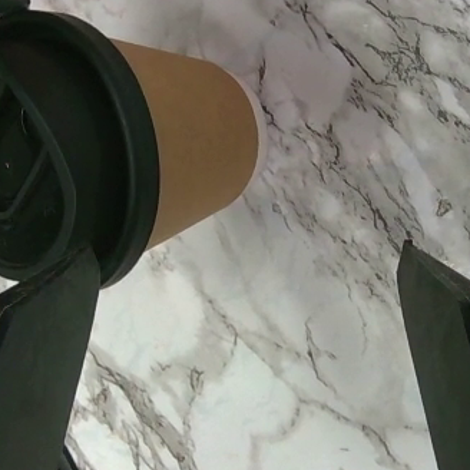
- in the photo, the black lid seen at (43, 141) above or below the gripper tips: Above
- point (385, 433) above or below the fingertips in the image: Below
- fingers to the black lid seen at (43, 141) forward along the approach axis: 2.2 cm
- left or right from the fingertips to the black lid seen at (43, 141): Left
